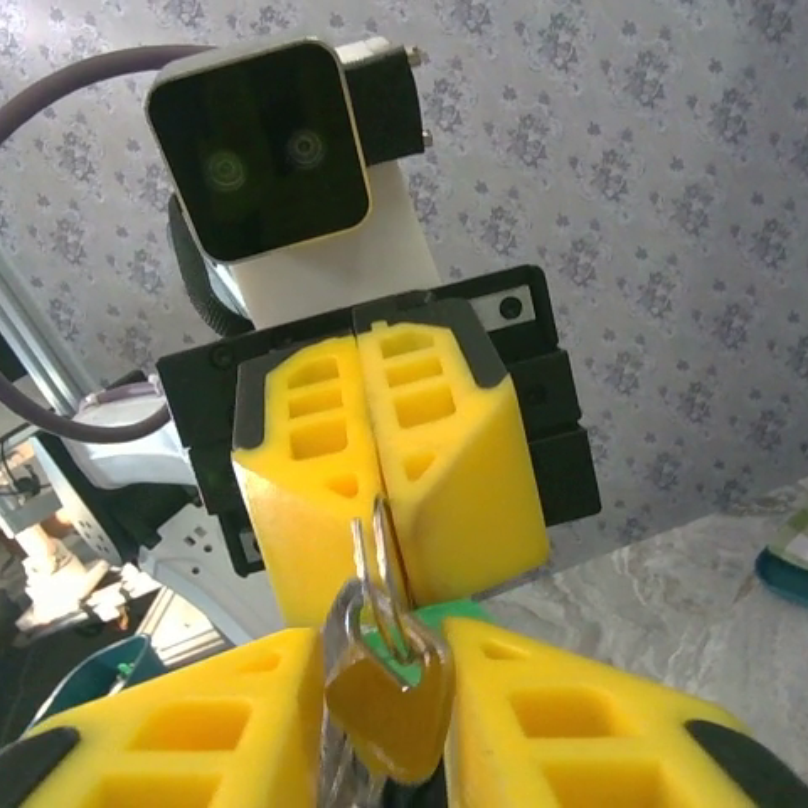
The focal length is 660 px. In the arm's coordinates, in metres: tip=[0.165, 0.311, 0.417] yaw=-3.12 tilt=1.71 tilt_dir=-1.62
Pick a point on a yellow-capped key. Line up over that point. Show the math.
Yellow-capped key: pixel (389, 694)
Going straight down, the gripper lands at: (379, 653)
Offset right in the picture ≈ 0.002 m
Offset up in the picture ≈ -0.011 m
Picture right, in the arm's axes = (cos(yaw), sin(yaw)) = (cos(-3.12), sin(-3.12)) = (-1.000, -0.022)
Picture up, in the arm's axes = (-sin(yaw), cos(yaw)) = (0.022, -1.000)
Move = offset right * picture right + offset up * picture up = 0.002 * (-1.000, -0.022) + (-0.011) * (0.022, -1.000) = (-0.002, 0.011) m
New position = tip + move = (0.165, 0.311) + (-0.002, 0.011) = (0.163, 0.322) m
Distance to move = sqrt((-0.002)^2 + 0.011^2) = 0.011 m
Lined up before moving (within 0.02 m)? 0.011 < 0.02, so yes
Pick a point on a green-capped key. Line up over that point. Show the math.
Green-capped key: pixel (426, 628)
Going straight down, the gripper lands at: (379, 653)
Offset right in the picture ≈ 0.009 m
Offset up in the picture ≈ -0.007 m, ignoring height (the point only appears above the landing spot because of the viewpoint)
Picture right, in the arm's axes = (cos(yaw), sin(yaw)) = (cos(-3.12), sin(-3.12)) = (-1.000, -0.022)
Picture up, in the arm's axes = (-sin(yaw), cos(yaw)) = (0.022, -1.000)
Move = offset right * picture right + offset up * picture up = 0.009 * (-1.000, -0.022) + (-0.007) * (0.022, -1.000) = (-0.009, 0.007) m
New position = tip + move = (0.165, 0.311) + (-0.009, 0.007) = (0.156, 0.318) m
Distance to move = sqrt((-0.009)^2 + 0.007^2) = 0.011 m
Lined up before moving (within 0.02 m)? 0.011 < 0.02, so yes
